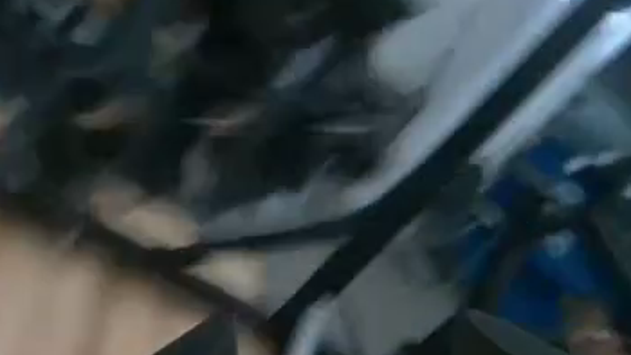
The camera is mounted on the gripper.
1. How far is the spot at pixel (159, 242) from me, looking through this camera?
0.750 meters
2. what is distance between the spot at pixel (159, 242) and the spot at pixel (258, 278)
0.171 meters
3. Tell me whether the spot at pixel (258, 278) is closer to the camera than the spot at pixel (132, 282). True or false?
false
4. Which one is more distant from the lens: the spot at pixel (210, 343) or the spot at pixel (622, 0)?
the spot at pixel (622, 0)
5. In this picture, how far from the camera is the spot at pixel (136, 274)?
0.674 meters
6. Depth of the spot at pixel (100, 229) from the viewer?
0.682 meters
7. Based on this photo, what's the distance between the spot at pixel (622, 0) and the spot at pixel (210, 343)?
0.688 meters
